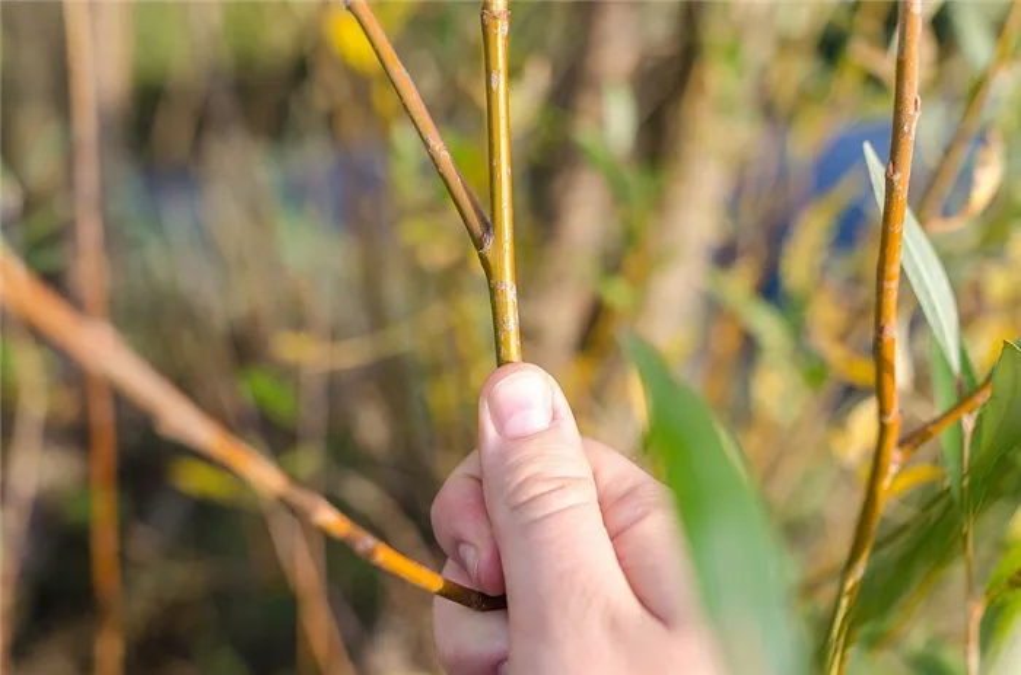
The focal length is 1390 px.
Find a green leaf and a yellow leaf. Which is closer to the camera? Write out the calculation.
Green leaf: at (922, 271), depth ≈ 32.0 cm
Yellow leaf: at (206, 481), depth ≈ 75.9 cm
Compare the depths: 32.0 < 75.9
Answer: green leaf
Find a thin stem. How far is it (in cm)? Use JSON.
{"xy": [941, 423], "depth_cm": 29.5}
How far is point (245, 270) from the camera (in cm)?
94.1
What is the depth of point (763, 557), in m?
0.218
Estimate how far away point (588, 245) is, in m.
0.691
